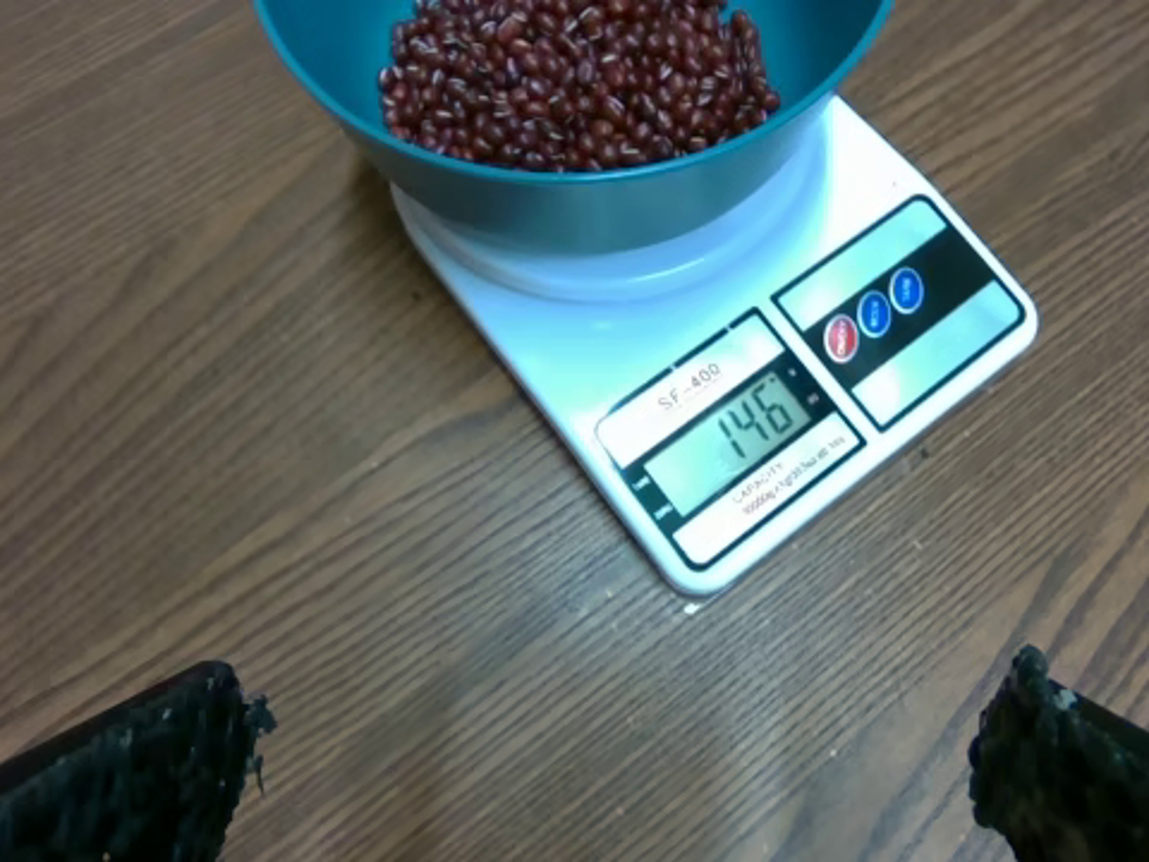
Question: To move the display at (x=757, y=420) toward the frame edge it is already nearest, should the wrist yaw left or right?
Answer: left

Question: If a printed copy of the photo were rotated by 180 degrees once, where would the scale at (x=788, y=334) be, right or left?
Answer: left

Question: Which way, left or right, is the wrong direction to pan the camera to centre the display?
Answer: left

